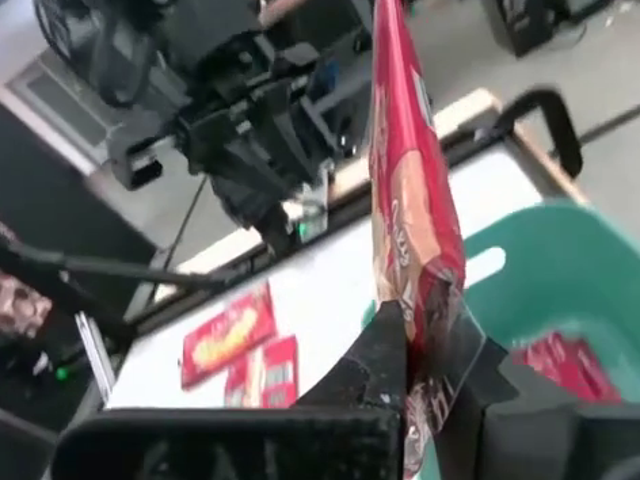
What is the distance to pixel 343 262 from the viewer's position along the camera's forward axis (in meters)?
0.608

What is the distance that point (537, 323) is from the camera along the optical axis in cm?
35.0

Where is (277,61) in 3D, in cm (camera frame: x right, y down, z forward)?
(-3.3, -14.1, 35.1)

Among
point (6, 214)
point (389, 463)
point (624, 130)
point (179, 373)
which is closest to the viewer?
point (389, 463)

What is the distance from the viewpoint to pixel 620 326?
0.304 meters

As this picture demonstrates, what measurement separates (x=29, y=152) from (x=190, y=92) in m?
3.378

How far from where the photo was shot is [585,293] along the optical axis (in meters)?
0.319

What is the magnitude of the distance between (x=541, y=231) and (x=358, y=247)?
32.7 cm

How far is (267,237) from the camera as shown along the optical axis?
27.35 inches

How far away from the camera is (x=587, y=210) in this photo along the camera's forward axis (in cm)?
26.7

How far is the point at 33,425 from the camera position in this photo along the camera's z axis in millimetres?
2419

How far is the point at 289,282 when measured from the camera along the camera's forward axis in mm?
655

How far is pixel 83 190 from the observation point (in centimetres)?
336.7

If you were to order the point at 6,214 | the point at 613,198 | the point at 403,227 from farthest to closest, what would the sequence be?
1. the point at 6,214
2. the point at 613,198
3. the point at 403,227

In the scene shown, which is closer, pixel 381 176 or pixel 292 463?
pixel 292 463

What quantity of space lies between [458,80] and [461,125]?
227.5 cm

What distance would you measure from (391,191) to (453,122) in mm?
630

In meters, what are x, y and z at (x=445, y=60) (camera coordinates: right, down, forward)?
(0.876, -1.251, 2.981)

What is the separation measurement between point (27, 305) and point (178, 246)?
1.096m

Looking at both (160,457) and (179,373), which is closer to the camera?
(160,457)

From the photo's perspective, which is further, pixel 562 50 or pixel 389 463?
pixel 562 50

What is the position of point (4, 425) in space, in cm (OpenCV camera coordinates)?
(-155.6, 92.0, 231.3)

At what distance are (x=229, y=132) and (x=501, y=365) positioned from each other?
0.954 feet
